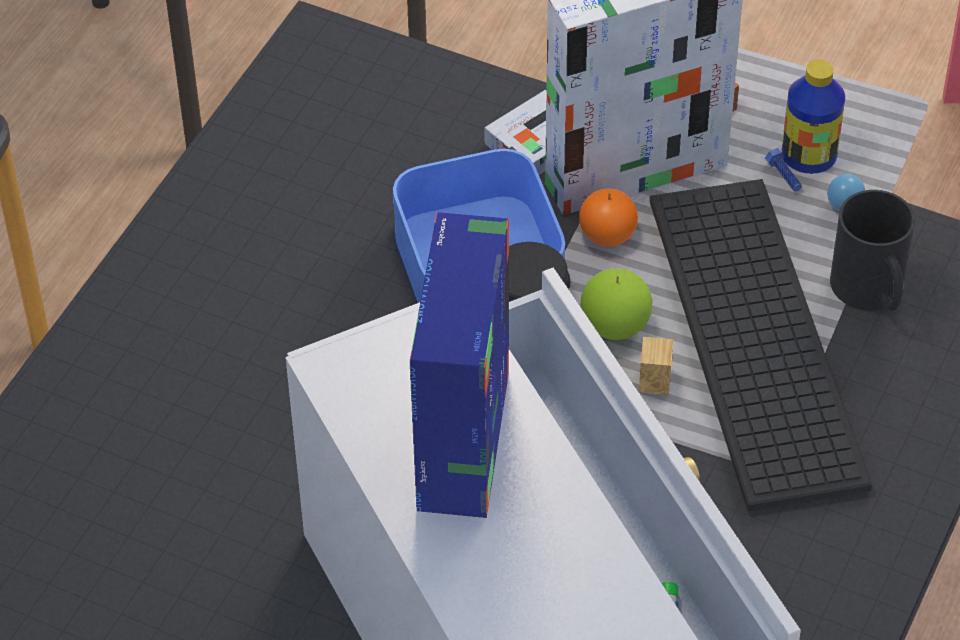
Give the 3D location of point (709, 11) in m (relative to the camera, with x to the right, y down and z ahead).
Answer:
(0.242, -0.326, 2.789)

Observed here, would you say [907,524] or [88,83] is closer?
[907,524]

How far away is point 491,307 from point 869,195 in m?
0.749

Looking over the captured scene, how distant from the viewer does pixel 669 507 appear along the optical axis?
7.900 feet

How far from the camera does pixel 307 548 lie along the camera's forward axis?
8.735 feet

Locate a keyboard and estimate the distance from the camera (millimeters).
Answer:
(758, 346), 2802 millimeters

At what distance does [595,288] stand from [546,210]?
4.85 inches

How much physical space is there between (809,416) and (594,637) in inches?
22.50

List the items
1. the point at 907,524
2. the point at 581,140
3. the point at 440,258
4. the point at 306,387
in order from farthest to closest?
the point at 581,140 > the point at 907,524 > the point at 306,387 > the point at 440,258

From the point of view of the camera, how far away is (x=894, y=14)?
165.57 inches

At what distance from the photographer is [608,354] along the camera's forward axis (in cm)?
246.4

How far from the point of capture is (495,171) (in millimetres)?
2929

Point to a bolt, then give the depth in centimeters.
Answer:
(783, 168), 297.0 centimeters

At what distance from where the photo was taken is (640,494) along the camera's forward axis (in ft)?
8.108

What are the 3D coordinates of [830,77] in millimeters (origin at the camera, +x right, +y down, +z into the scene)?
(385, -266, 2897)

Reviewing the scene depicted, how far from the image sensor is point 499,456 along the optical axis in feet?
7.802

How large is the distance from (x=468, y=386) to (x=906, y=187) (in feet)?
6.253

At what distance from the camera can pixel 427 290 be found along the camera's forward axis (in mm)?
2224

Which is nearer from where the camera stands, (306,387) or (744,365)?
(306,387)
